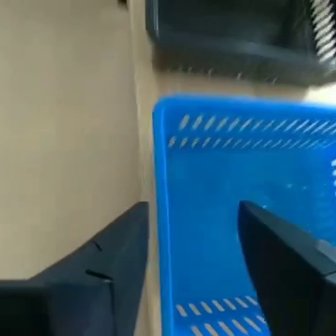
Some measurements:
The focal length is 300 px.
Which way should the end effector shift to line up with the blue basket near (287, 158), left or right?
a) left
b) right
b
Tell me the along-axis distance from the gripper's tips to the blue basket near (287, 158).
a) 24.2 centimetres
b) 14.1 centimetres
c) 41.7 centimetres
b
